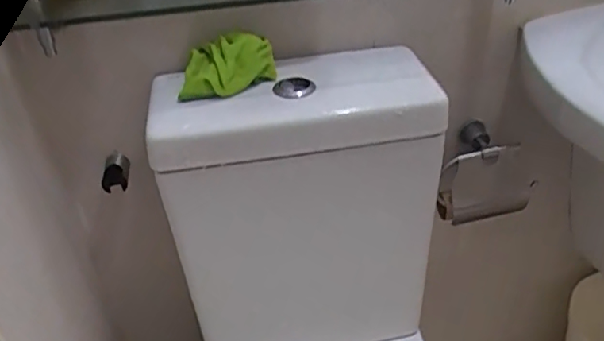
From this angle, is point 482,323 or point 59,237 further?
point 482,323

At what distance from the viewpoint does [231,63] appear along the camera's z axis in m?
0.616

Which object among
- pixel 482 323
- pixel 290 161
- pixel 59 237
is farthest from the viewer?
pixel 482 323

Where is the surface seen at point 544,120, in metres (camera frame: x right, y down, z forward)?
(0.289, -0.060, 0.671)

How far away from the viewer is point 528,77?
2.045ft

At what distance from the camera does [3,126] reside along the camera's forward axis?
1.905ft

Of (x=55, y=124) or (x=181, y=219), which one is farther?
(x=55, y=124)

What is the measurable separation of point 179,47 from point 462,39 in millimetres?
341

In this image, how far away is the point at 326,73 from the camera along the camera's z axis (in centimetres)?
66.8

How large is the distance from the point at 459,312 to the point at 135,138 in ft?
2.172

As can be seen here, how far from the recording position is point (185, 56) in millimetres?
663

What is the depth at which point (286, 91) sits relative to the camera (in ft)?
2.051

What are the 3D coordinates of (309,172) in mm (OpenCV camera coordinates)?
(8, 2, 629)

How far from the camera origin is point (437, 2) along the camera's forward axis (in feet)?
2.042

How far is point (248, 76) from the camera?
616mm

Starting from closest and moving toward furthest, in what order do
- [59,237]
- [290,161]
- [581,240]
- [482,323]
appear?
[290,161] < [59,237] < [581,240] < [482,323]

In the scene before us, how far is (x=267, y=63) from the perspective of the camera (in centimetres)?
63.2

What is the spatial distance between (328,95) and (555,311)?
0.696 m

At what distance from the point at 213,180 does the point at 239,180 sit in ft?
0.105

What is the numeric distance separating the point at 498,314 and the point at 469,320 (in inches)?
2.64

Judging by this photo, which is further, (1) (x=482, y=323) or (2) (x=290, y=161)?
(1) (x=482, y=323)

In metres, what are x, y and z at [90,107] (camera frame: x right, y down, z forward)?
(-0.275, -0.082, 0.735)

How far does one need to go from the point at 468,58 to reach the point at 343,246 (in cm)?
28.8
